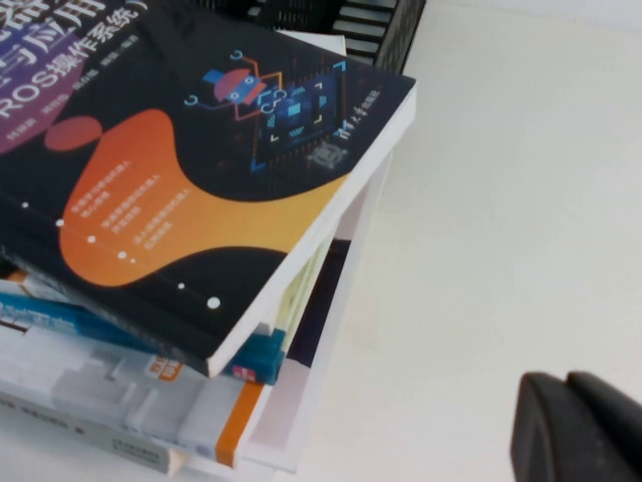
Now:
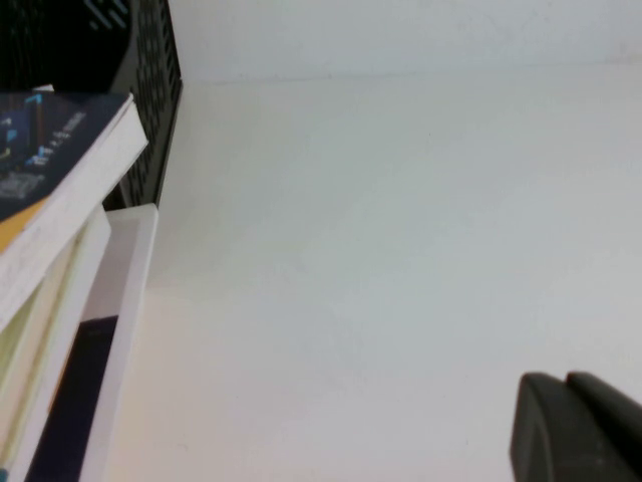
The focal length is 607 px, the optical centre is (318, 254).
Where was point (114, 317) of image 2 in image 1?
[348, 241]
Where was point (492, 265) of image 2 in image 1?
out of view
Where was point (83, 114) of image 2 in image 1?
[377, 93]
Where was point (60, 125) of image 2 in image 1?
[360, 100]
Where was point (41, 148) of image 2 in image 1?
[345, 121]
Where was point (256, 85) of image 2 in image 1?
[498, 16]
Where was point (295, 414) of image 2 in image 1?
[463, 353]
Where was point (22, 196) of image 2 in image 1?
[331, 166]
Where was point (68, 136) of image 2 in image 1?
[365, 113]
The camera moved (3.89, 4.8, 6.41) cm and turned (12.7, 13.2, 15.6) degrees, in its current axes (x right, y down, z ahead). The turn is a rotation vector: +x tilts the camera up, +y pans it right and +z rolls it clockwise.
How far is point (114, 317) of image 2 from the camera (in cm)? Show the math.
Same point in image 1: (348, 241)
Lens distortion: small
Corrected for the turn = (348, 241) rotated by (-12.7, -13.2, -15.6) degrees = (221, 389)
Parallax in x = 221 - 114 = 107 px
Pixels from centre = 221 - 318 = -97 px
Depth = (focal length · move right - pixels from centre · move ahead) / parallax = (607 · 3.89 - (-97) · 6.41) / 107 = (2361.23 - (-621.77)) / 107 = 2983 / 107 = 27.9 cm
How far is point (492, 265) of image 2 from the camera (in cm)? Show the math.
Same point in image 1: out of view, so can't triangulate
Estimated depth ≈ 37.3 cm
